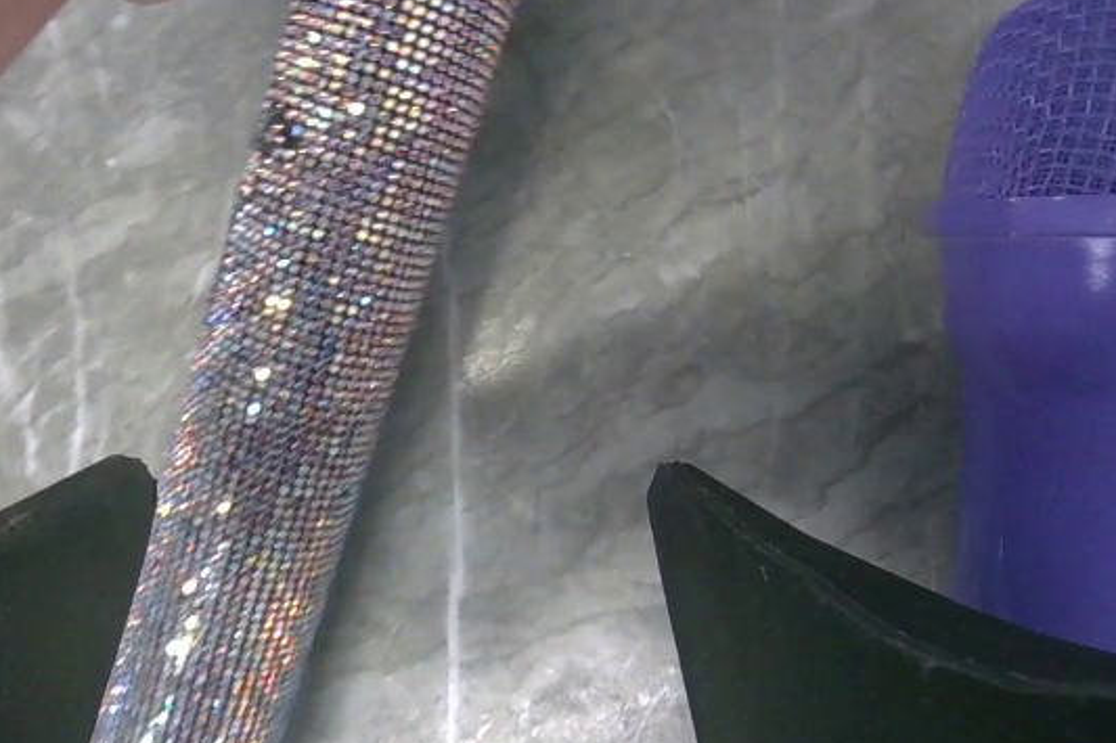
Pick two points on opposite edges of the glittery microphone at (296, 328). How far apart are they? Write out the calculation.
Real span ~ 3.7 cm
Edge pixels: (209, 298), (399, 364)
Span in pixels = sqrt((399 - 209)**2 + (364 - 298)**2) = 201 px
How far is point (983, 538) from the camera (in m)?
0.13
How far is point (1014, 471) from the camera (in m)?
0.13
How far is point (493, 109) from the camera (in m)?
0.18
